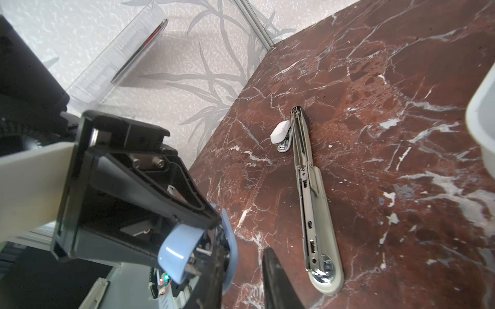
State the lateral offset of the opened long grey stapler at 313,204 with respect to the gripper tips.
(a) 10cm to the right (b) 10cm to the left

(a)

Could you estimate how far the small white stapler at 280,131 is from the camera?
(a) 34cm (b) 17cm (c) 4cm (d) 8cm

(a)

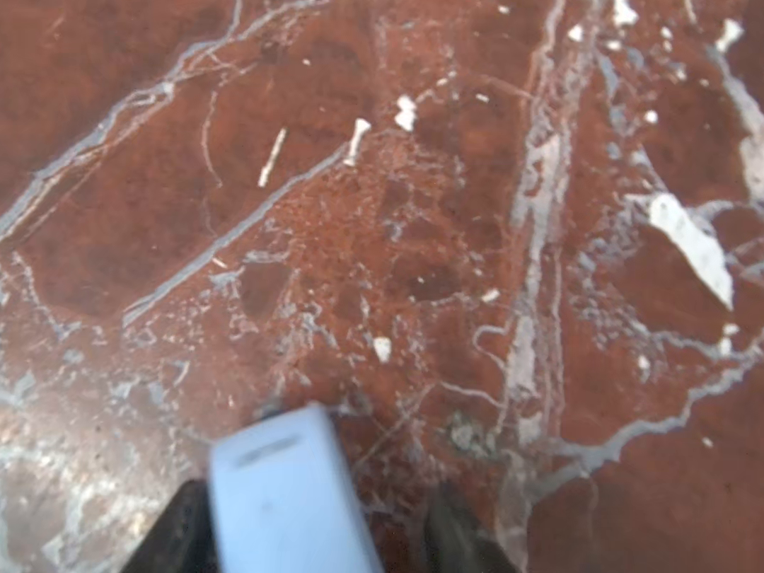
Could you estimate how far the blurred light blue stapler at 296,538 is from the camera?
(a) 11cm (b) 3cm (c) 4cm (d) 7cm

(d)

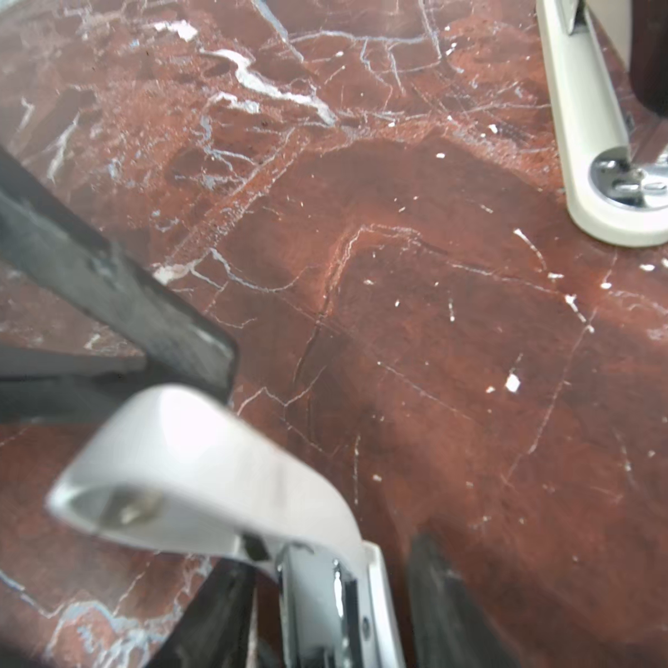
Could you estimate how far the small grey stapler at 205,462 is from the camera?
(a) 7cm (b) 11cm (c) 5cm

(c)

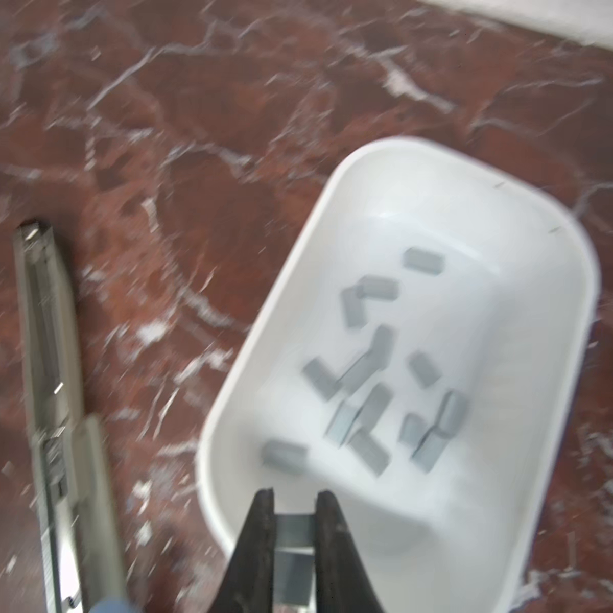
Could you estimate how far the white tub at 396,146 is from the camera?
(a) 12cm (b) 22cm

(b)

